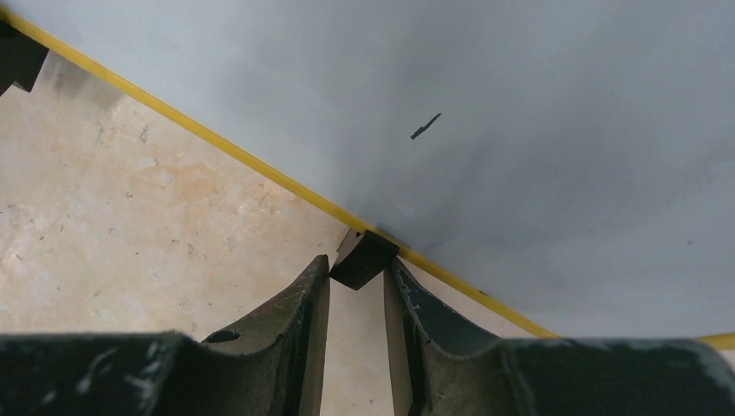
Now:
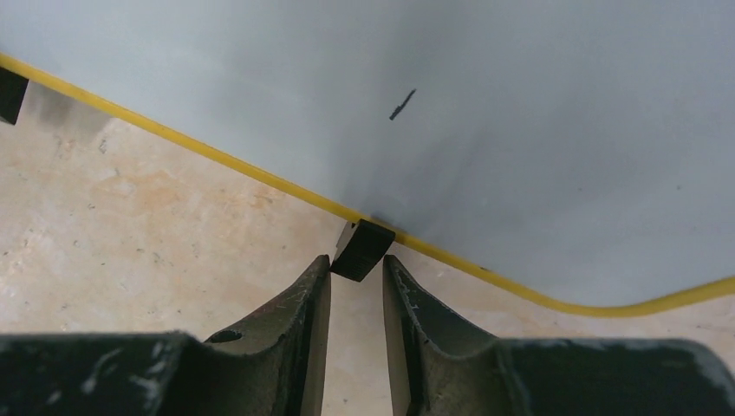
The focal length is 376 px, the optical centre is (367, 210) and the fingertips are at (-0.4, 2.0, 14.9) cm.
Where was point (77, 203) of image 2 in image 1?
[115, 191]
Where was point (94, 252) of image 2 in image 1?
[129, 241]
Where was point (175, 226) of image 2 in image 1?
[212, 219]
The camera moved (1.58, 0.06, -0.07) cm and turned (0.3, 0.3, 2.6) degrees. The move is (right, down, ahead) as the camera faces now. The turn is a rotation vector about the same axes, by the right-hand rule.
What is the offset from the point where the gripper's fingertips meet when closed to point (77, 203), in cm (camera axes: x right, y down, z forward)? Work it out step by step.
Match in image 1: (115, 191)
Lens distortion: small
With the camera's turn undone = (115, 191) rotated by (-0.3, -0.3, -2.6) degrees = (112, 204)
Shift in x = 112 - 77 = 35 px
Pixels from centre = 112 - 367 = -255 px
Depth = (focal length · move right - pixels from centre · move ahead) / shift = (376 · 1.58 - (-255) · (-0.07)) / 35 = (594.08 - 17.85) / 35 = 576.23 / 35 = 16.5 cm
Right of the camera ≈ -12.9 cm
Down from the camera ≈ -0.3 cm
Offset = (right, down, depth) - fingertips = (-12.9, -0.3, 16.5) - (-0.4, 2.0, 14.9) = (-12.5, -2.3, 1.6) cm
Between the fingers? no
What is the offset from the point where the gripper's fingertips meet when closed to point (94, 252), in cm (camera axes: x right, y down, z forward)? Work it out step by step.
Match in image 1: (129, 241)
Lens distortion: small
With the camera's turn undone = (129, 241) rotated by (-0.3, -0.3, -2.6) degrees = (128, 254)
Shift in x = 128 - 94 = 34 px
Pixels from centre = 128 - 367 = -239 px
Depth = (focal length · move right - pixels from centre · move ahead) / shift = (376 · 1.58 - (-239) · (-0.07)) / 34 = (594.08 - 16.73) / 34 = 577.35 / 34 = 17.0 cm
Right of the camera ≈ -12.6 cm
Down from the camera ≈ 1.9 cm
Offset = (right, down, depth) - fingertips = (-12.6, 1.9, 17.0) - (-0.4, 2.0, 14.9) = (-12.2, -0.1, 2.1) cm
Between the fingers? no
